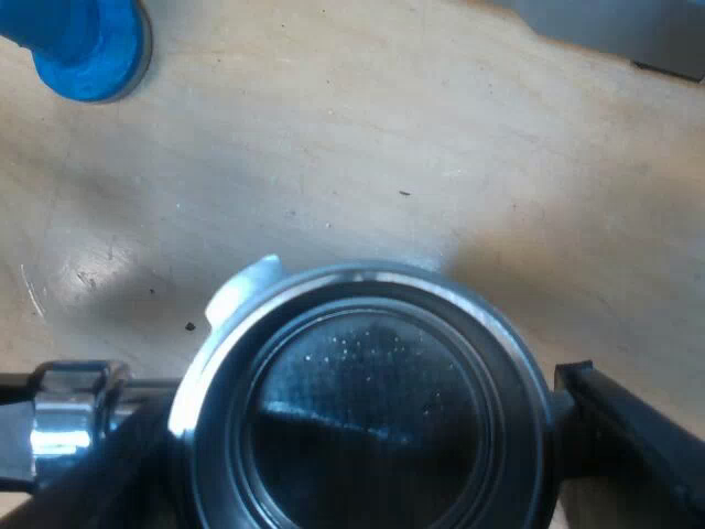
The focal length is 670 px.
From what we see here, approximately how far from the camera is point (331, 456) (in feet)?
0.378

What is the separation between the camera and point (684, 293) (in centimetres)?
23.7

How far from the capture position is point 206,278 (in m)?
0.280

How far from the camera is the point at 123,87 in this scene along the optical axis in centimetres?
27.9

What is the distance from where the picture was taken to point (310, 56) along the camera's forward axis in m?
0.268

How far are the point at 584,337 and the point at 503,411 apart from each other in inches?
5.72

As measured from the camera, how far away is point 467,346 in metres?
0.114

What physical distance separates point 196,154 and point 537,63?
0.456ft

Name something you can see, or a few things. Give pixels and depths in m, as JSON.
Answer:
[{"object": "wooden table", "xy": [365, 143], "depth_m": 0.263}, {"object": "blue tamper", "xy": [88, 44], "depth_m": 0.264}]

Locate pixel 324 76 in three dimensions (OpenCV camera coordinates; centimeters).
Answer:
(-1.5, -7.9, 26.6)

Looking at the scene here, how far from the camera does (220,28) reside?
27.6 cm

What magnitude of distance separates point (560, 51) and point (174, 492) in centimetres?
21.0

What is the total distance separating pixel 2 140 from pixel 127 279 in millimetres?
87

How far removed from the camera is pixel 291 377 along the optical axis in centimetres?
11.6

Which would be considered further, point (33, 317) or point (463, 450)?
point (33, 317)

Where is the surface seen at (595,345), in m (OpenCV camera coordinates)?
(0.084, 0.025, 0.244)

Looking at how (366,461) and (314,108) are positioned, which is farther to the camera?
(314,108)

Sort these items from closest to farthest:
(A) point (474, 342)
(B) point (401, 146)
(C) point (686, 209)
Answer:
(A) point (474, 342) < (C) point (686, 209) < (B) point (401, 146)
